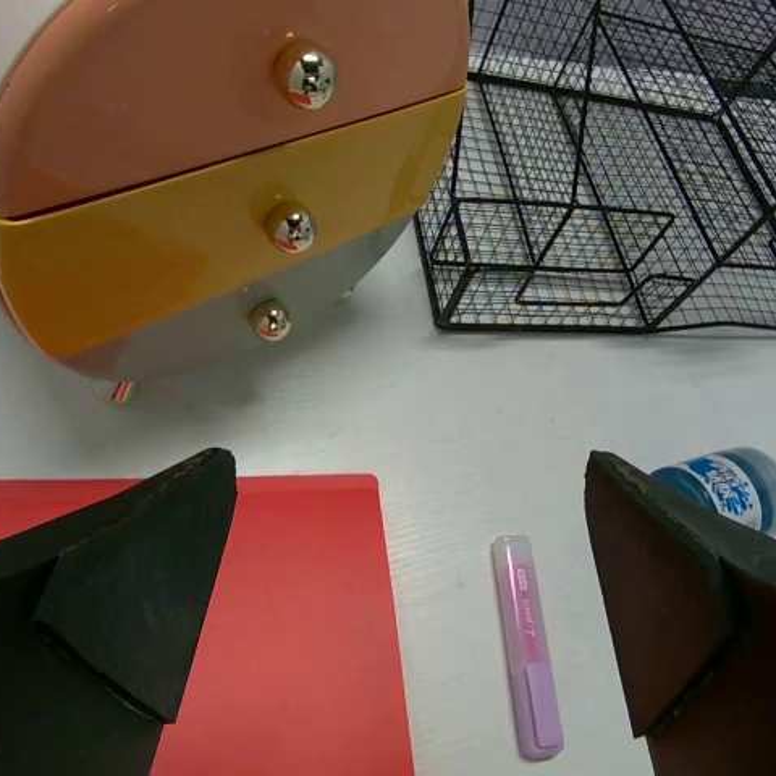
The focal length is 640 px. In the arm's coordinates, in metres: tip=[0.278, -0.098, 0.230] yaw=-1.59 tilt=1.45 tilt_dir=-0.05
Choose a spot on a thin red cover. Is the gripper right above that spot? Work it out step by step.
Thin red cover: at (296, 694)
Where the gripper would land: (289, 639)
Error right in the picture ≈ 0.006 m
Error up in the picture ≈ -0.026 m
Picture right, in the arm's axes = (cos(yaw), sin(yaw)) = (cos(-1.59), sin(-1.59)) = (-0.019, -1.000)
Picture up, in the arm's axes = (-sin(yaw), cos(yaw)) = (1.000, -0.019)
Move = error right * picture right + error up * picture up = 0.006 * (-0.019, -1.000) + (-0.026) * (1.000, -0.019) = (-0.026, -0.006) m
New position = tip + move = (0.278, -0.098) + (-0.026, -0.006) = (0.252, -0.104) m
Distance to move = sqrt((-0.026)^2 + (-0.006)^2) = 0.027 m
Lined up (within 0.02 m)? 0.027 >= 0.02, so no
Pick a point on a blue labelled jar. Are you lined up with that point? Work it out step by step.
Blue labelled jar: at (738, 484)
Where the gripper would land: (289, 639)
Error right in the picture ≈ 0.252 m
Error up in the picture ≈ 0.096 m
Picture right, in the arm's axes = (cos(yaw), sin(yaw)) = (cos(-1.59), sin(-1.59)) = (-0.019, -1.000)
Picture up, in the arm's axes = (-sin(yaw), cos(yaw)) = (1.000, -0.019)
Move = error right * picture right + error up * picture up = 0.252 * (-0.019, -1.000) + 0.096 * (1.000, -0.019) = (0.091, -0.254) m
New position = tip + move = (0.278, -0.098) + (0.091, -0.254) = (0.369, -0.352) m
Distance to move = sqrt(0.091^2 + (-0.254)^2) = 0.270 m
Lined up (within 0.02 m)? 0.270 >= 0.02, so no
